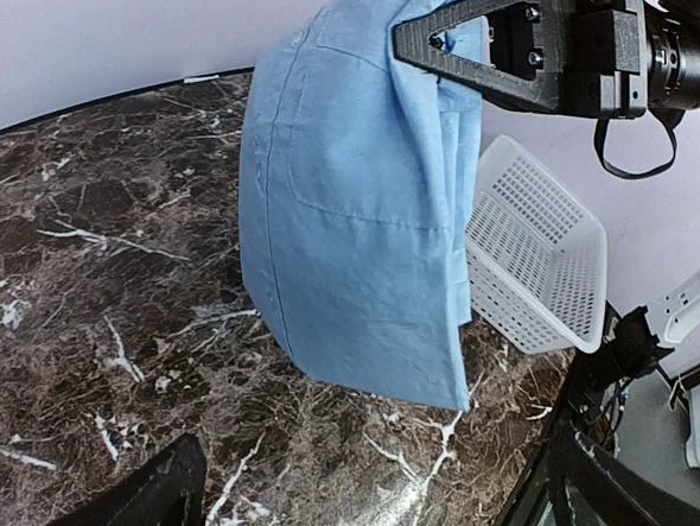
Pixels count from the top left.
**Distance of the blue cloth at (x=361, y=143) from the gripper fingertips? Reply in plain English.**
Straight-line range from the fingertips to the blue cloth at (x=361, y=143): 12.3 cm.

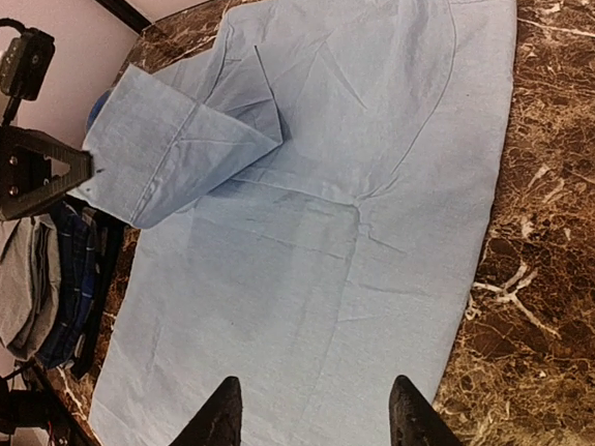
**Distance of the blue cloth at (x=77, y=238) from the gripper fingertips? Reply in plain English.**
Straight-line range from the fingertips to the blue cloth at (x=77, y=238): 38.7 cm.

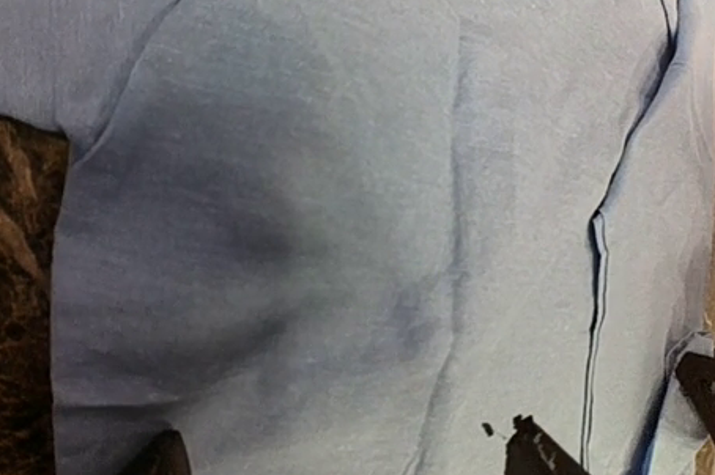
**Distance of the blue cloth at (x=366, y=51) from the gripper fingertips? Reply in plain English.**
Straight-line range from the fingertips to the blue cloth at (x=366, y=51): 8.5 cm.

